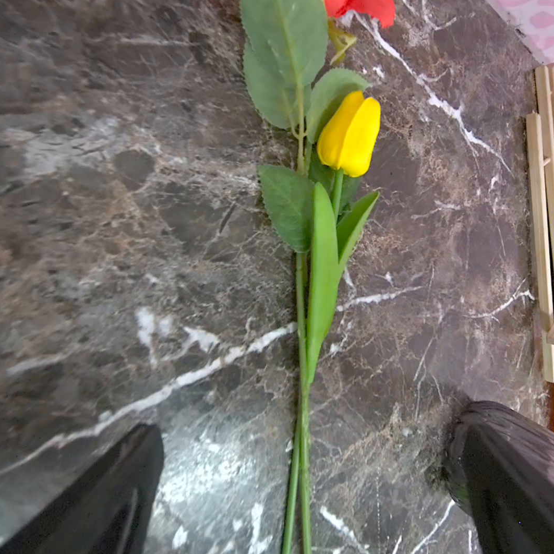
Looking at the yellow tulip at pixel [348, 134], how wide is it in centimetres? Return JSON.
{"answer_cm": 2.9}
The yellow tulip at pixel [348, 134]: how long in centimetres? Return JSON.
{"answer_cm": 4.3}
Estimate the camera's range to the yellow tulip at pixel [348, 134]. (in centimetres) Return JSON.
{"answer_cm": 19.7}
